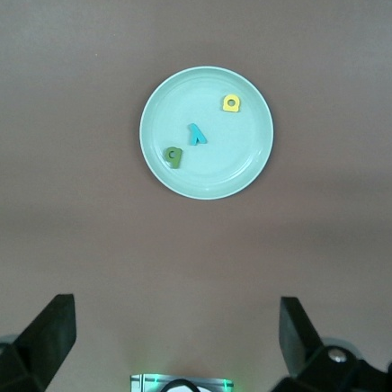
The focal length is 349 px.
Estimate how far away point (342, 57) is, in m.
0.51
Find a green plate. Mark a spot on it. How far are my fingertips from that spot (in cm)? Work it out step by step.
Where the fingertips would meet: pixel (180, 304), depth: about 16.4 cm
Green plate: pixel (219, 162), depth: about 54.9 cm
Ahead = object depth - fingertip depth = 54.9 - 16.4 = 38.5 cm
Right of the fingertips: about 3.6 cm
Down from the fingertips: about -8.4 cm
Straight-line distance = sqrt(ahead^2 + right^2 + down^2) = sqrt(38.5^2 + 3.6^2 + (-8.4)^2) = 39.6 cm
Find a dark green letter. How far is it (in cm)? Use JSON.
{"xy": [172, 155], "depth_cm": 54.4}
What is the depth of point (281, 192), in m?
0.56
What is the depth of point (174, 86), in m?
0.51
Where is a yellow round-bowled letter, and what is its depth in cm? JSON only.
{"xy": [230, 102], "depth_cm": 52.4}
